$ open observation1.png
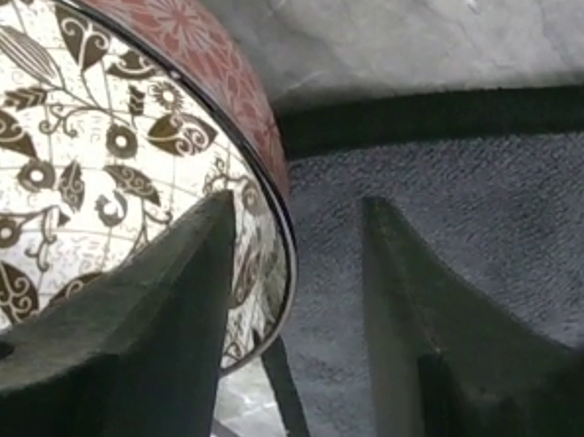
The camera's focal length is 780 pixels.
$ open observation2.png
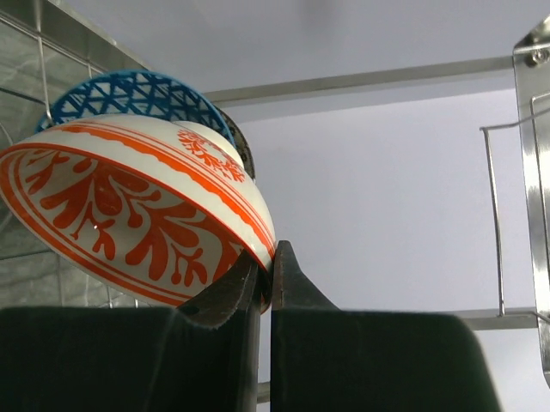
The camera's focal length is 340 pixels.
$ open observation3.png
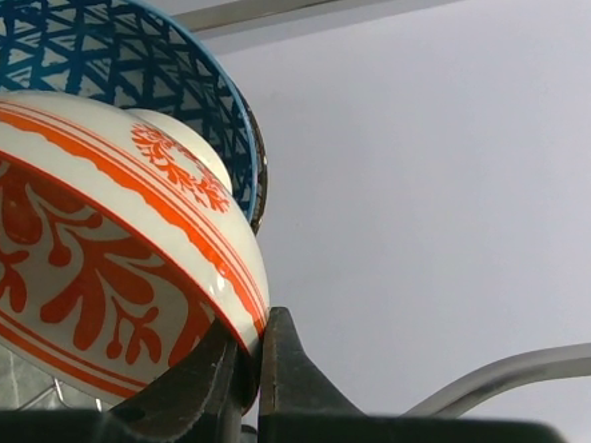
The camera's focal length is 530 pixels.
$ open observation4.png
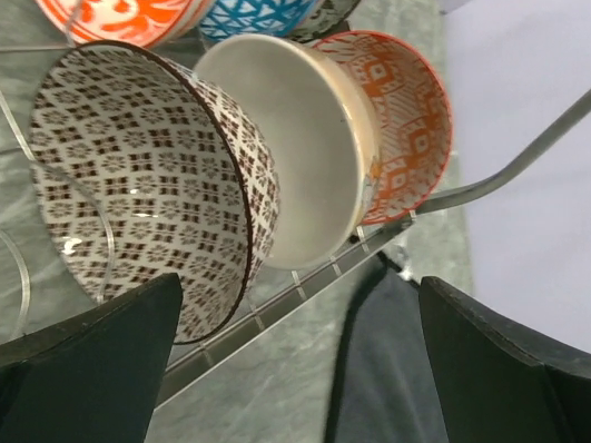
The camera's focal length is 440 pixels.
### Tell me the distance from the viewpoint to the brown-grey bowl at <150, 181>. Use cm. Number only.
21.8

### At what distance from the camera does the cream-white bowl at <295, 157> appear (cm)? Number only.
22.0

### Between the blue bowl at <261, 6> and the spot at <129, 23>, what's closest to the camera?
spot at <129, 23>

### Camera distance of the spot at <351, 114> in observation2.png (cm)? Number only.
64.7

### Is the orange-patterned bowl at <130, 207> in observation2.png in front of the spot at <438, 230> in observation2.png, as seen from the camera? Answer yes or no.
yes

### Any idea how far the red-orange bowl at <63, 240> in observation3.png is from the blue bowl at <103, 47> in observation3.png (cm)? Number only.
7.9

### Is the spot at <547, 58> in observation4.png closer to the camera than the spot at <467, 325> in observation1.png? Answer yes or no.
no

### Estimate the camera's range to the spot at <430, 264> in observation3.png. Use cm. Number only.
63.9

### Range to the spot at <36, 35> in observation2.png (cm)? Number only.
23.8

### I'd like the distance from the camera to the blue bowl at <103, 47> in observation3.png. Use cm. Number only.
19.9

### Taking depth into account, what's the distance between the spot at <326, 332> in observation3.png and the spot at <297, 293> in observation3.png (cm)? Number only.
6.0

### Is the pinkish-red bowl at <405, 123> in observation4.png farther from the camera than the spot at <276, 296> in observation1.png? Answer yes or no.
yes

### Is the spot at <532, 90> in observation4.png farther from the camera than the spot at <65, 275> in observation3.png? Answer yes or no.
yes

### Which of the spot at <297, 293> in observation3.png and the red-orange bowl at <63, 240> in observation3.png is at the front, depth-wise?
red-orange bowl at <63, 240> in observation3.png

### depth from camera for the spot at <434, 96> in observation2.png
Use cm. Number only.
61.2

